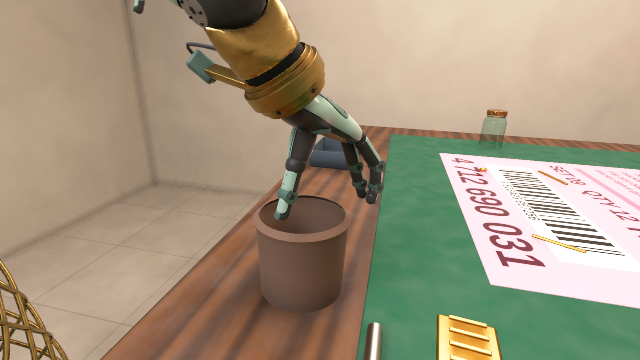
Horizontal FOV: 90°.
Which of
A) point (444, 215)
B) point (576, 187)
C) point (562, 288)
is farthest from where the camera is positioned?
point (576, 187)

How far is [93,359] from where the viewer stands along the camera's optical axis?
1.105m

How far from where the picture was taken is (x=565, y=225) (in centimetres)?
55.6

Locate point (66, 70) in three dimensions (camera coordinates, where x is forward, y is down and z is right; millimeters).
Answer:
(1836, -622, -1440)

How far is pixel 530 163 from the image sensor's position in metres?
0.890

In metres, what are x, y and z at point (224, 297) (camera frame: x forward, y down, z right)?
(0.380, 0.138, -0.112)

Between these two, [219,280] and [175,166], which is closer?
[219,280]

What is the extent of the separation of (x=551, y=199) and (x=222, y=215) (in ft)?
6.031

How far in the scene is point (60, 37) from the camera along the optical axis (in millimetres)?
1785

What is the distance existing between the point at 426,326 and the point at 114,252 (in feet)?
5.960

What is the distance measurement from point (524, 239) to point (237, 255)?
0.442 m

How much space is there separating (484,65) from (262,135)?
1435mm

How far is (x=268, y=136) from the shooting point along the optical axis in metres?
2.254

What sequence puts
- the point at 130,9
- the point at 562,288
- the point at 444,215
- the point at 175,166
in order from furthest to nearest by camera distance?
the point at 175,166 > the point at 130,9 > the point at 444,215 > the point at 562,288

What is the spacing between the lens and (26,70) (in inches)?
64.57

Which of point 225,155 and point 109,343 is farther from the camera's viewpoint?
point 225,155

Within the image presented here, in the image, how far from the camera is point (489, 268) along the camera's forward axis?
435 mm

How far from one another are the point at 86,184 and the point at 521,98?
8.710 ft

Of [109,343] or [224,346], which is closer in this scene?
[224,346]

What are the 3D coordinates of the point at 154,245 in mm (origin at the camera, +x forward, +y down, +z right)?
(1765, 358, -904)

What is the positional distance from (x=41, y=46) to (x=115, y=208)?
3.320 ft

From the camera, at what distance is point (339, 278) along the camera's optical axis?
0.374m

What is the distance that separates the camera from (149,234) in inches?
73.62
